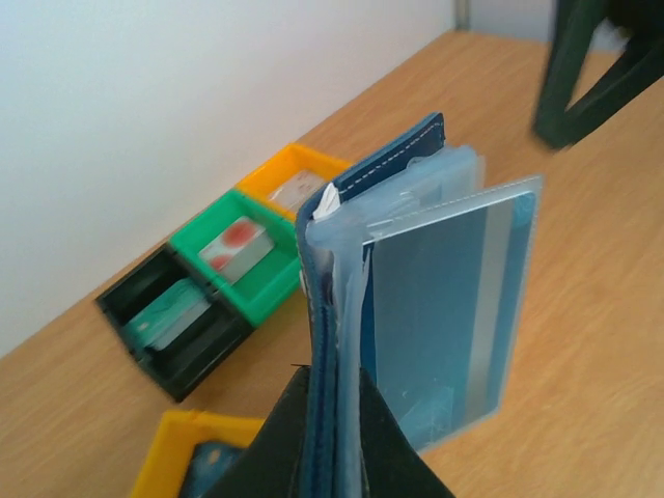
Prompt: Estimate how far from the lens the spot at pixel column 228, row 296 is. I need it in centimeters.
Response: 47.3 centimeters.

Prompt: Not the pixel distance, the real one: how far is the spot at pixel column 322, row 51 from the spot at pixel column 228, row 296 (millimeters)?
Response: 500 millimeters.

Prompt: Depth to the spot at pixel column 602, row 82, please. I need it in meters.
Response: 0.156 meters.

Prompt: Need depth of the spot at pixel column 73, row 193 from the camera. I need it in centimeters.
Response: 57.8 centimeters.

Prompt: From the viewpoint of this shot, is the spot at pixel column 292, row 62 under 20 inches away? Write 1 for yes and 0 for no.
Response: 0

